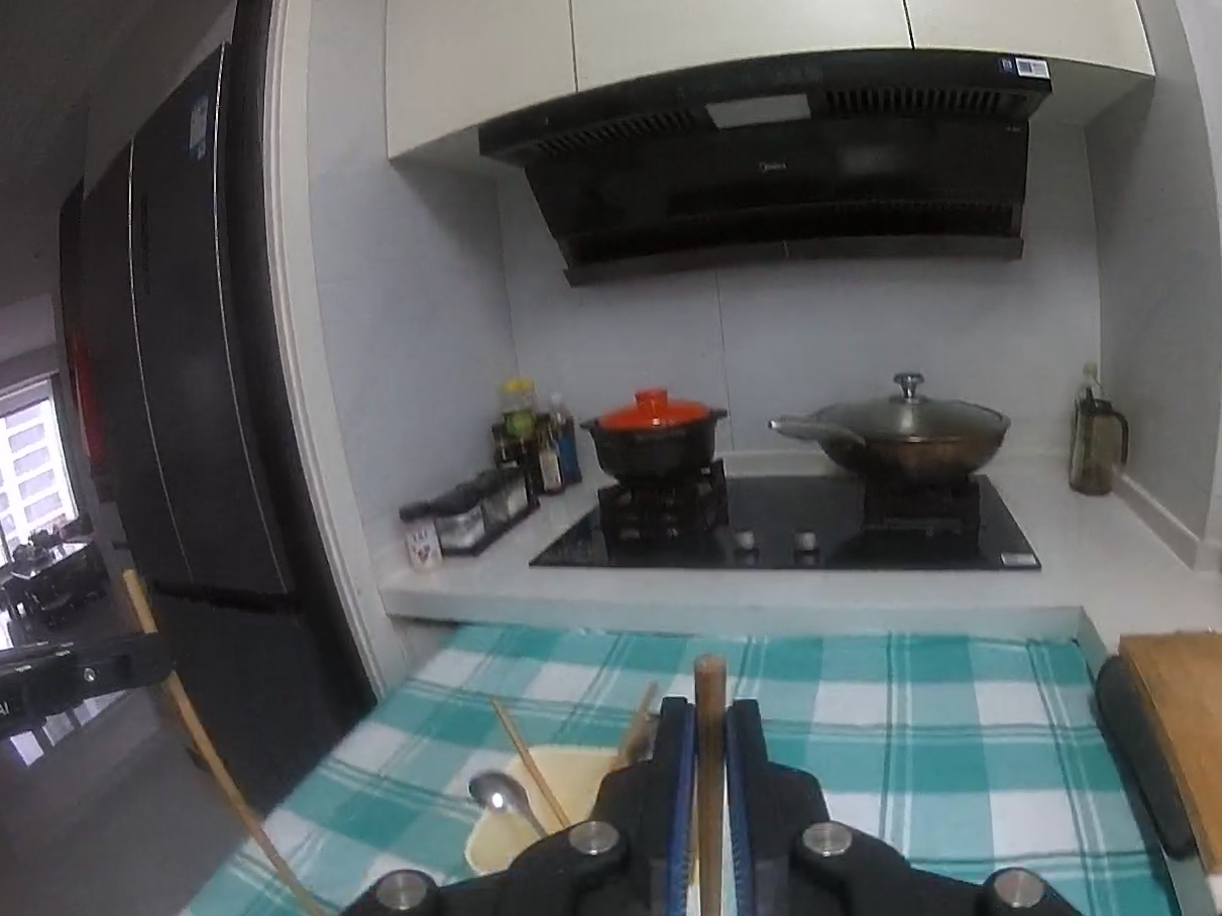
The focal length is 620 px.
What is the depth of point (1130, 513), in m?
0.865
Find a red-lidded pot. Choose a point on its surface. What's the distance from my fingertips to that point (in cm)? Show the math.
Where the fingertips would meet: at (710, 722), depth ≈ 12.9 cm
Red-lidded pot: at (663, 438), depth ≈ 93.7 cm
Ahead = object depth − fingertip depth = 93.7 − 12.9 = 80.8 cm
Right of the fingertips ≈ -6.5 cm
Down from the fingertips ≈ -20.9 cm
Total distance = √(ahead² + right² + down²) = √(80.8² + (-6.5)² + (-20.9)²) = 83.7 cm
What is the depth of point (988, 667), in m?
0.640
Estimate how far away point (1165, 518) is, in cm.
74.5
